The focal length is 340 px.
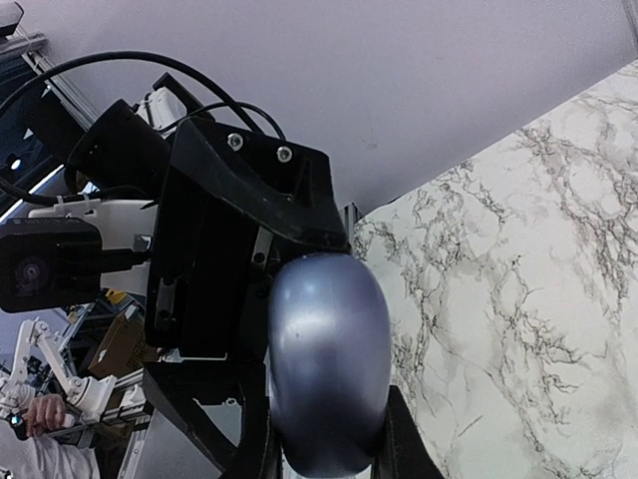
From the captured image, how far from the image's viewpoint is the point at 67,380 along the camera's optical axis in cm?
72.8

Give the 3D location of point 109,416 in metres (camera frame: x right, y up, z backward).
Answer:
(-0.519, -0.460, -0.696)

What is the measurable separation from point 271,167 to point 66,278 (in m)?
0.101

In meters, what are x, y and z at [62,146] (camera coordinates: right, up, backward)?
(-0.631, 0.231, -0.694)

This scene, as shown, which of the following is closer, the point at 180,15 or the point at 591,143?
the point at 591,143

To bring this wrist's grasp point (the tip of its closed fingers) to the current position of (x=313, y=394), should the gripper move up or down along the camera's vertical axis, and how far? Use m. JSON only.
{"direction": "up", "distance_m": 0.021}

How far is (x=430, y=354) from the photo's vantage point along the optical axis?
1.106 feet

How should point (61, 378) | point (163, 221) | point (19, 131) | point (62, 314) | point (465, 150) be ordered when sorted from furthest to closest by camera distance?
point (19, 131)
point (62, 314)
point (61, 378)
point (465, 150)
point (163, 221)

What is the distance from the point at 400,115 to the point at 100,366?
250.6cm

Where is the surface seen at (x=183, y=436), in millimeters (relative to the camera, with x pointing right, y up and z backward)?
(-220, -344, -500)

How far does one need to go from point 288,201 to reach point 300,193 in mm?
40

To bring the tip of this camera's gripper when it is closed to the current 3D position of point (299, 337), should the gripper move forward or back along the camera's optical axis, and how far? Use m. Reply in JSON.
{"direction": "back", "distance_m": 0.028}

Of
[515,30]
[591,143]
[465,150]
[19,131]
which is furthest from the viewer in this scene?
[19,131]

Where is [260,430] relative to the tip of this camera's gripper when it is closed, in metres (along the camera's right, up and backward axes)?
(-0.013, 0.008, 0.024)

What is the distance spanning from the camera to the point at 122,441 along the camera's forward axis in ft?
2.076

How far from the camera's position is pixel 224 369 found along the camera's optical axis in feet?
0.559

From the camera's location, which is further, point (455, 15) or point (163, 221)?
point (455, 15)

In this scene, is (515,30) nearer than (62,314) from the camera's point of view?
Yes

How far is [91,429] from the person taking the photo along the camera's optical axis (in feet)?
2.449

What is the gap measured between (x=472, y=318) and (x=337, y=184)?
405 mm

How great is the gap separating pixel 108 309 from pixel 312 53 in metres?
3.102

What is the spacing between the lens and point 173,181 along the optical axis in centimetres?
13.5

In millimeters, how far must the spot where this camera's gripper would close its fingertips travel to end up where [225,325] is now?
91

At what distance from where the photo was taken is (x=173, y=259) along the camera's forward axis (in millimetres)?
147

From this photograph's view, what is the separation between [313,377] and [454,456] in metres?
0.271

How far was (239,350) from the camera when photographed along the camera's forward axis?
0.575 feet

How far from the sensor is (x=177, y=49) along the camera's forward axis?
517mm
